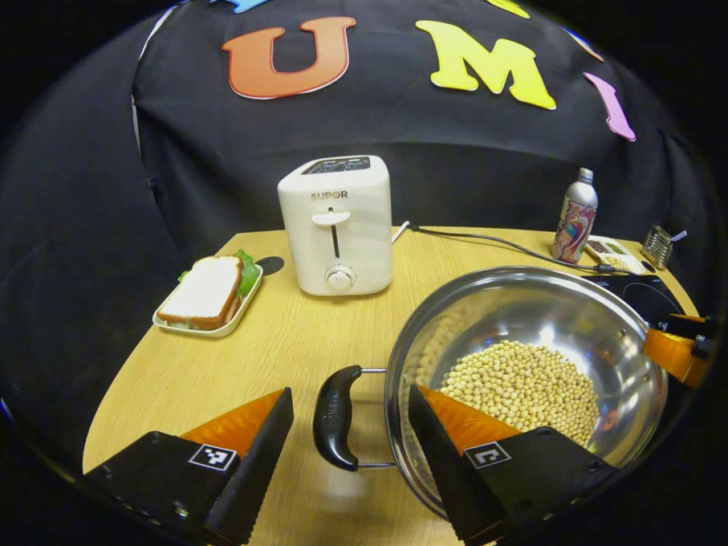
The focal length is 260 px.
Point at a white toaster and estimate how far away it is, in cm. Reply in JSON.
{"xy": [333, 193], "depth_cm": 21.9}
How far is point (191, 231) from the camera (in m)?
0.518
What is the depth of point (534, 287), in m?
0.202
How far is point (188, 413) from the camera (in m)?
0.174
